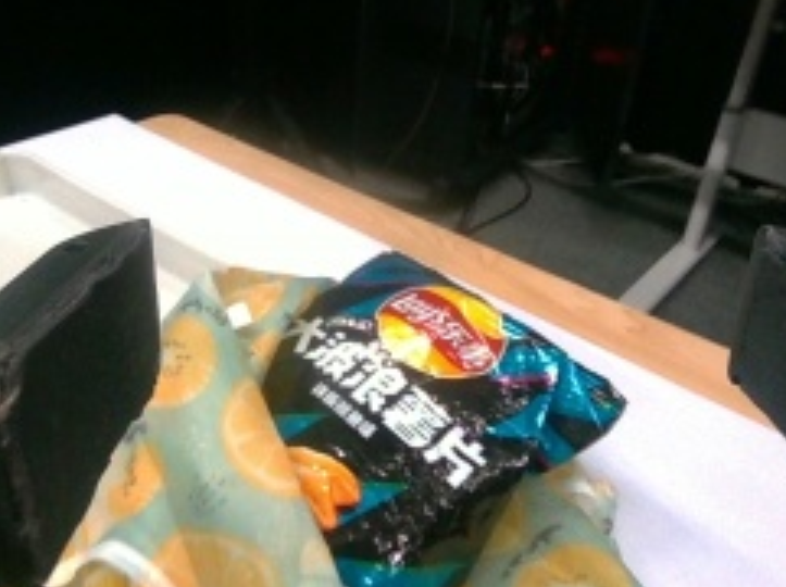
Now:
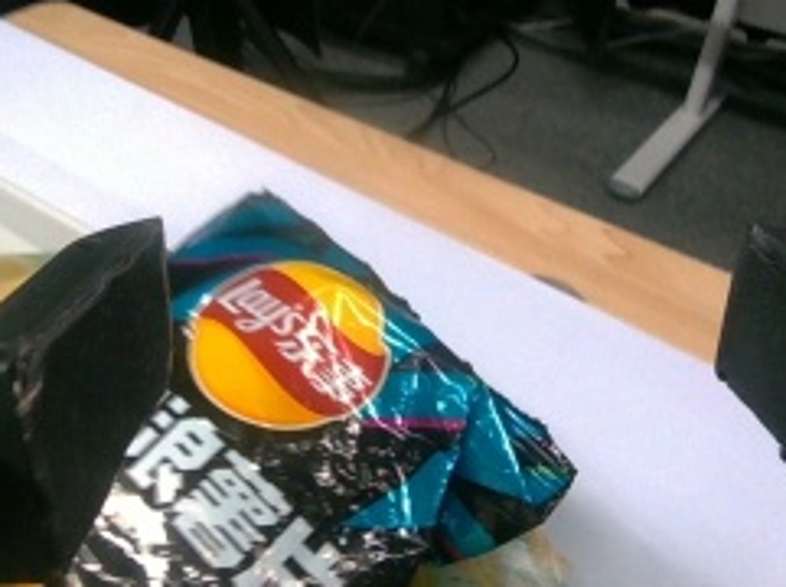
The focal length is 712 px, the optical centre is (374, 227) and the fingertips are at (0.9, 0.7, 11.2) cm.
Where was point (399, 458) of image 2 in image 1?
[515, 398]
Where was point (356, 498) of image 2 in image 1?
[492, 418]
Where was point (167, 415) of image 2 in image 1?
[371, 365]
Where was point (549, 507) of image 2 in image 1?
[610, 425]
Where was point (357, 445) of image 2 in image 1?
[488, 389]
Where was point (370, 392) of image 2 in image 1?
[494, 361]
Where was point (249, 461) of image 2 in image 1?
[425, 393]
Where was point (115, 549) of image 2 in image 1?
[350, 434]
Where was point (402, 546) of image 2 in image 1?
[520, 445]
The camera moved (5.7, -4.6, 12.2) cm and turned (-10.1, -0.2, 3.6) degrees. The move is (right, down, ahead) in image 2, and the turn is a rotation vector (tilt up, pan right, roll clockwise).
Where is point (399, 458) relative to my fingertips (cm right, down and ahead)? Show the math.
Same point in image 1: (515, 398)
Lens distortion: small
Corrected for the turn = (515, 398) rotated by (10.1, 0.2, -3.6) degrees = (520, 261)
Disparity in y = 261 - 458 = -197 px
Pixels from centre = 261 - 227 = 34 px
Depth = (focal length * move down - pixels from centre * move ahead) / disparity = (712 * (-4.6) - 34 * 12.2) / (-197) = (-3275.2 - 414.8) / (-197) = -3690 / (-197) = 18.7 cm
Right of the camera = (x - centre x) * depth / focal length = (399 - 374) * 18.7 / 712 = 0.7 cm
Down from the camera = (y - centre y) * depth / focal length = (458 - 227) * 18.7 / 712 = 6.1 cm
Offset = (right, down, depth) - fingertips = (0.7, 6.1, 18.7) - (0.9, 0.7, 11.2) = (-0.2, 5.4, 7.5) cm
Would closing now pinch that exact spot? no
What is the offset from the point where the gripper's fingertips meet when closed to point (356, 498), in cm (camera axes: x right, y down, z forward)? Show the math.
Same point in image 1: (492, 418)
Lens distortion: small
Corrected for the turn = (492, 418) rotated by (10.1, 0.2, -3.6) degrees = (499, 281)
Disparity in y = 281 - 498 = -217 px
Pixels from centre = 281 - 227 = 54 px
Depth = (focal length * move down - pixels from centre * move ahead) / disparity = (712 * (-4.6) - 54 * 12.2) / (-217) = (-3275.2 - 658.8) / (-217) = -3934 / (-217) = 18.1 cm
Right of the camera = (x - centre x) * depth / focal length = (356 - 374) * 18.1 / 712 = -0.5 cm
Down from the camera = (y - centre y) * depth / focal length = (498 - 227) * 18.1 / 712 = 6.9 cm
Offset = (right, down, depth) - fingertips = (-0.5, 6.9, 18.1) - (0.9, 0.7, 11.2) = (-1.4, 6.2, 6.9) cm
Would closing now pinch that exact spot? no
